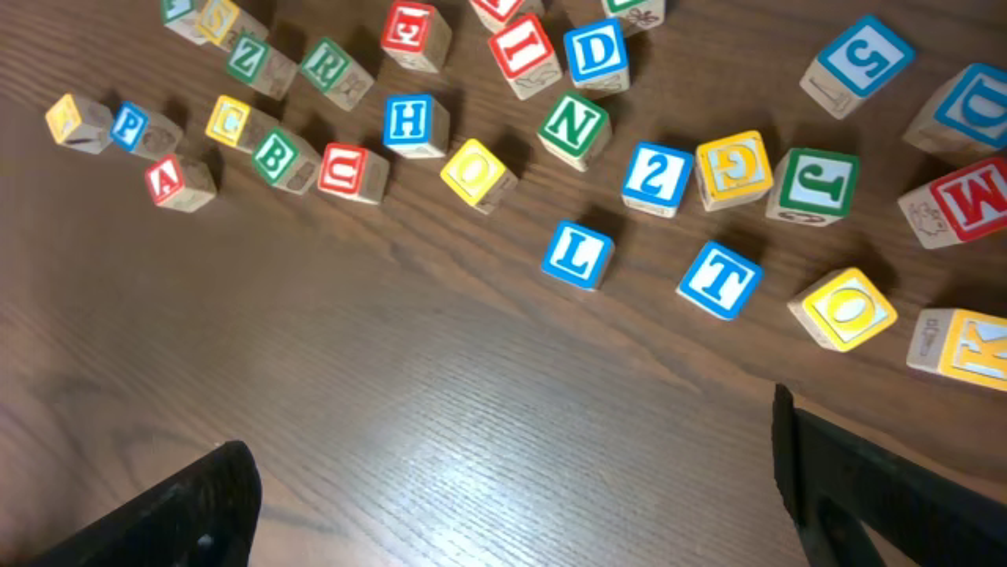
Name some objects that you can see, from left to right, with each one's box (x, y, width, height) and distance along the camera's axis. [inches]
1. wooden letter block: [46, 93, 67, 61], 15.4 in
2. wooden letter block: [110, 102, 73, 59], 14.7 in
3. wooden letter block: [145, 154, 72, 59], 14.1 in
4. wooden letter block: [253, 126, 68, 69], 13.1 in
5. wooden letter block: [301, 38, 73, 74], 12.8 in
6. wooden letter block: [318, 143, 72, 62], 12.4 in
7. wooden letter block: [381, 0, 71, 72], 12.2 in
8. wooden letter block: [441, 139, 77, 75], 11.6 in
9. wooden letter block: [489, 14, 74, 87], 11.4 in
10. wooden letter block: [538, 91, 74, 81], 10.9 in
11. wooden letter block: [541, 220, 73, 71], 10.8 in
12. wooden letter block: [565, 19, 64, 80], 10.9 in
13. wooden letter block: [622, 142, 72, 75], 10.4 in
14. wooden letter block: [695, 131, 79, 82], 10.0 in
15. wooden letter block: [766, 148, 93, 79], 9.6 in
16. wooden letter block: [788, 268, 109, 85], 9.3 in
17. wooden letter block: [801, 16, 115, 104], 9.4 in
18. wooden letter block: [898, 158, 109, 91], 8.9 in
19. wooden letter block: [903, 65, 104, 102], 9.0 in
20. wooden letter block: [906, 309, 101, 82], 8.8 in

